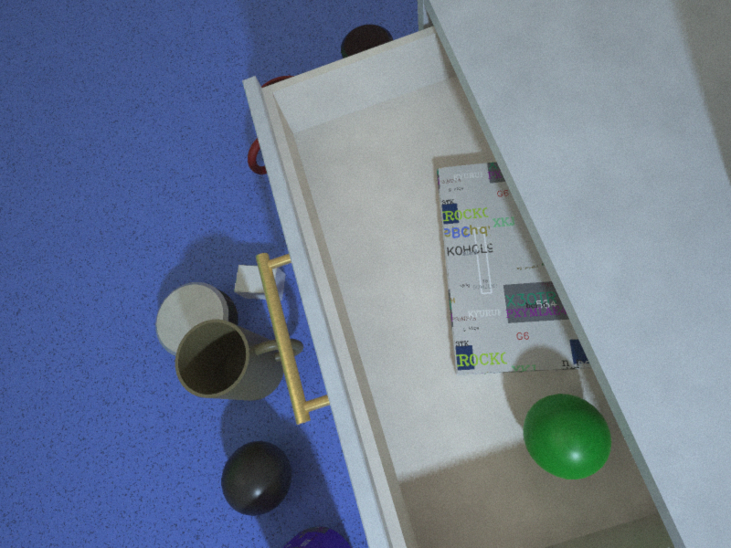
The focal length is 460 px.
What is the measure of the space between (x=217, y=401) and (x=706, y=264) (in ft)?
1.51

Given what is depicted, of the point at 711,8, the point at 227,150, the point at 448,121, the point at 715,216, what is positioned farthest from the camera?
the point at 227,150

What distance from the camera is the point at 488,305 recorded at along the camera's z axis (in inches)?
14.55

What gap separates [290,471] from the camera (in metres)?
0.45

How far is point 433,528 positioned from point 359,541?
14.2 cm

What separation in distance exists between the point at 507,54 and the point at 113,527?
23.05 inches

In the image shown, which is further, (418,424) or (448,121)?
(448,121)

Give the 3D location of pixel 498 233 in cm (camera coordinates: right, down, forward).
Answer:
(11.1, -3.4, 38.6)

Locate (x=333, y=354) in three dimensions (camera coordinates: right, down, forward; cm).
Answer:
(-2.1, 5.5, 31.2)

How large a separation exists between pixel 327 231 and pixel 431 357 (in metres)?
0.15

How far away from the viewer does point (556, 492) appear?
33.7 cm

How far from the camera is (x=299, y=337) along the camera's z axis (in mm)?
517

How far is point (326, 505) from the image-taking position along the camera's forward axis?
46.4cm

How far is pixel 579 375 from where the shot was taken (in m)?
0.36

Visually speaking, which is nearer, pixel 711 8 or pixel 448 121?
pixel 711 8

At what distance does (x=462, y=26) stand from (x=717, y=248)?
0.23m

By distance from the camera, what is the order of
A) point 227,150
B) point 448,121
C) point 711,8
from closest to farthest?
point 711,8
point 448,121
point 227,150

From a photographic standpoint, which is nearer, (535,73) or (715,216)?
(715,216)

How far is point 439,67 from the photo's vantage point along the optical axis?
431 millimetres

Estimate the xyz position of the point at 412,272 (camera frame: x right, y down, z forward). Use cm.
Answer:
(4.1, -0.1, 39.9)

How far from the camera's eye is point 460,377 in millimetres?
369

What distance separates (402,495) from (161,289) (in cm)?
37.6

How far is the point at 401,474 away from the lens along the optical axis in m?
0.35
